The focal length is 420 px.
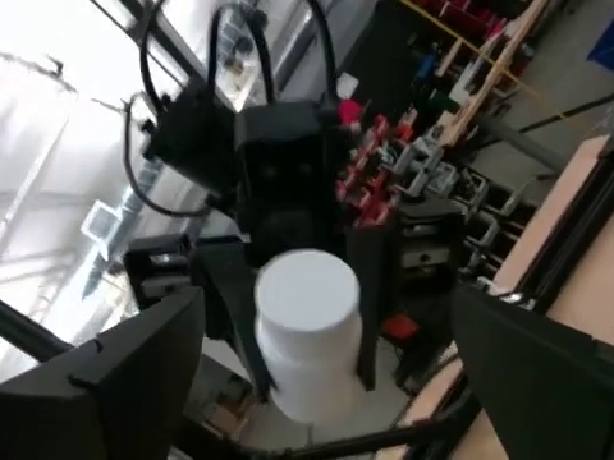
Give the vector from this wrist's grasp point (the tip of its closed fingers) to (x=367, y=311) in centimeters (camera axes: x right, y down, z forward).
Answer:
(2.4, 2.0, 9.2)

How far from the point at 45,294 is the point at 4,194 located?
1314 mm

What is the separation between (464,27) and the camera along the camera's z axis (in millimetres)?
3694

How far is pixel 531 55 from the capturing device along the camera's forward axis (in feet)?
13.441

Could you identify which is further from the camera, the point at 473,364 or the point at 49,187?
the point at 49,187

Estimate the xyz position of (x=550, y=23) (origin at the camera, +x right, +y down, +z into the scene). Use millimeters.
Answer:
(2311, -1963, 4019)

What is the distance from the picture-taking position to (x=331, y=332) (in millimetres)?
143

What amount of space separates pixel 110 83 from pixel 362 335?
395.3 centimetres

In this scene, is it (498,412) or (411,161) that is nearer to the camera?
(498,412)

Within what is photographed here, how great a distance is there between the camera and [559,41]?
3668 millimetres

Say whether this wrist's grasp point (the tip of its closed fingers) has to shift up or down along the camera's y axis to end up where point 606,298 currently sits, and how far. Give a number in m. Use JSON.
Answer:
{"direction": "down", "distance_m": 0.062}

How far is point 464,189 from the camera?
2.159 m

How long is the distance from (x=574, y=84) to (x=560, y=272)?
2986 millimetres

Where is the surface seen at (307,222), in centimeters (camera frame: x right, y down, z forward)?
(0.0, -0.4, 24.0)

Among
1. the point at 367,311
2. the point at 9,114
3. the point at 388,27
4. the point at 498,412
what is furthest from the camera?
the point at 388,27

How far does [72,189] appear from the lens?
3.566 meters

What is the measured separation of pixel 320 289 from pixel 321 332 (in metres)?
0.017

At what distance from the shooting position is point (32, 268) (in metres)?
3.603

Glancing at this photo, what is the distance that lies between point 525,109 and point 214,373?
4.072 m

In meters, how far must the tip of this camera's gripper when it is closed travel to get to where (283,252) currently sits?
0.127

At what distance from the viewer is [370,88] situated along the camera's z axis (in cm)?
418.4

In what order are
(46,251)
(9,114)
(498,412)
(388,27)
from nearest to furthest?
(498,412)
(9,114)
(46,251)
(388,27)

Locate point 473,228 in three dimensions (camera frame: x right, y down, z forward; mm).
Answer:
(849, -9, 2149)

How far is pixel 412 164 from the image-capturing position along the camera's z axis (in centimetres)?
210.0

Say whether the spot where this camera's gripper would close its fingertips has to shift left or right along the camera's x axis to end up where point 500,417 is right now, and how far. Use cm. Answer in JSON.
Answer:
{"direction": "right", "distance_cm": 3.5}

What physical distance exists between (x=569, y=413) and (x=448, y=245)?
17.2 cm

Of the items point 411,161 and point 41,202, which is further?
point 41,202
